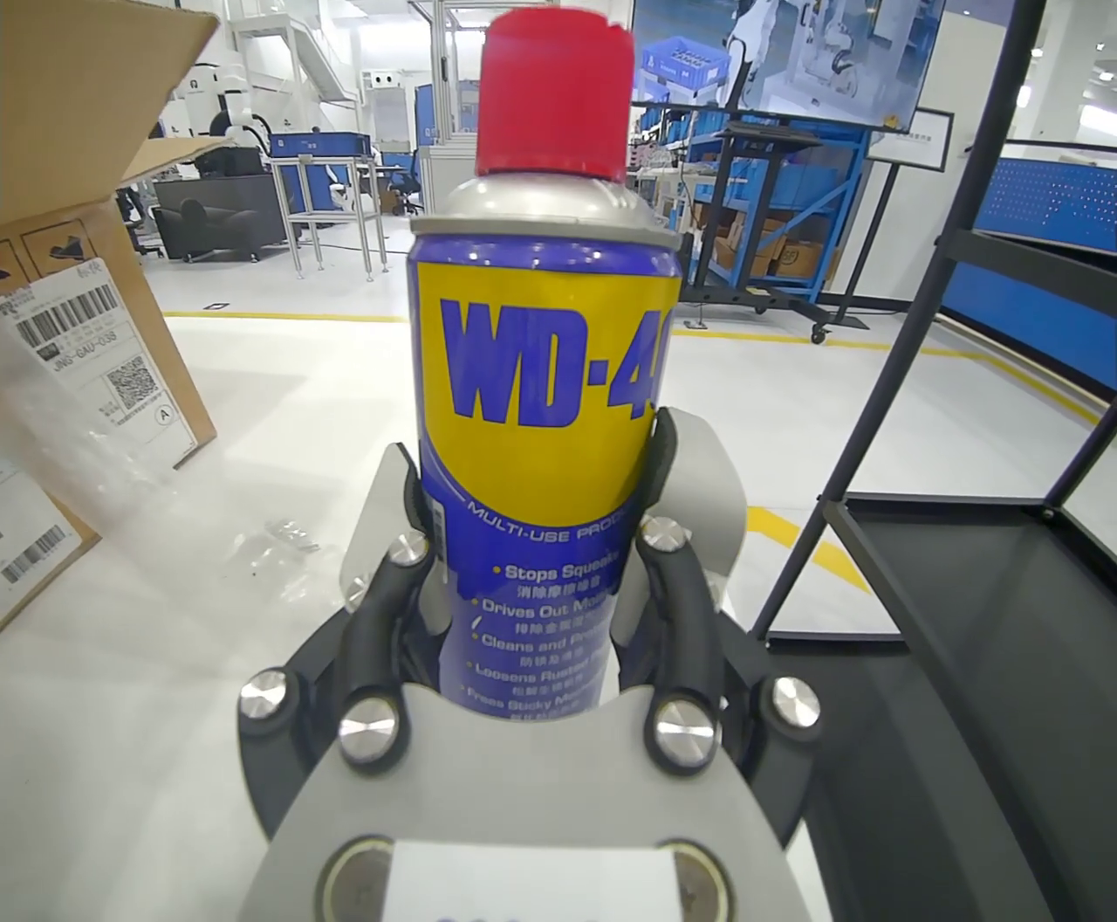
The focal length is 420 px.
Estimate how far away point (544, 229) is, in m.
0.070
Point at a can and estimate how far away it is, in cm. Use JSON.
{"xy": [544, 286], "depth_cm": 7.1}
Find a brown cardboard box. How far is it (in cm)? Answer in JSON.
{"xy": [110, 347], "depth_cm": 21.6}
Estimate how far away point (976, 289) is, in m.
2.278
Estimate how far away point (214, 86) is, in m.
3.106
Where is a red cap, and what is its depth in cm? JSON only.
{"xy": [556, 68], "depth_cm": 7.1}
